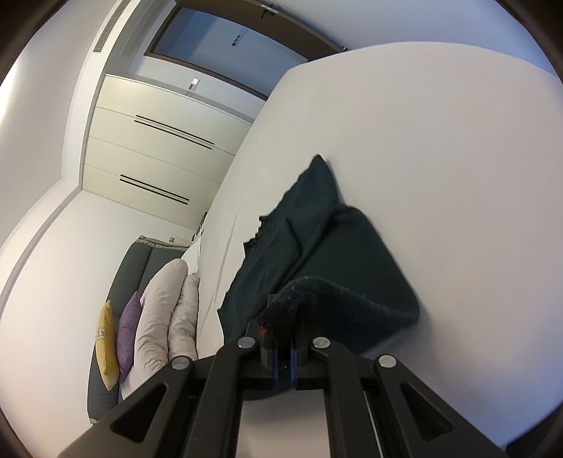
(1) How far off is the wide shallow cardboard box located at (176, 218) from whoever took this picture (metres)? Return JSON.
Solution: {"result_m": null}
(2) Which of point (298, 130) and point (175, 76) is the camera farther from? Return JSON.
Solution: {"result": "point (175, 76)"}
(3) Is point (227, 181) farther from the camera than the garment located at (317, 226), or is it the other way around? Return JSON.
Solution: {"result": "point (227, 181)"}
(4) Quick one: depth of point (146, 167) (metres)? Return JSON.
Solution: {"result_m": 2.354}
